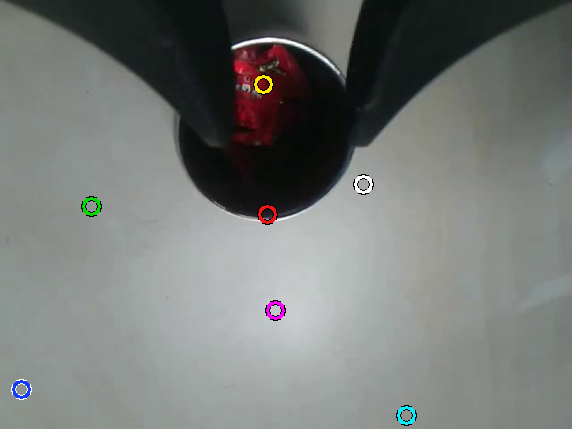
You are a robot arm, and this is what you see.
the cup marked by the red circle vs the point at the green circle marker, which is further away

The point at the green circle marker

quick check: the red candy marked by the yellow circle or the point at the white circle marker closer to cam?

The red candy marked by the yellow circle

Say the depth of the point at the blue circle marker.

About 28.6 cm

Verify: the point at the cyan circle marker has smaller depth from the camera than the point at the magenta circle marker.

No

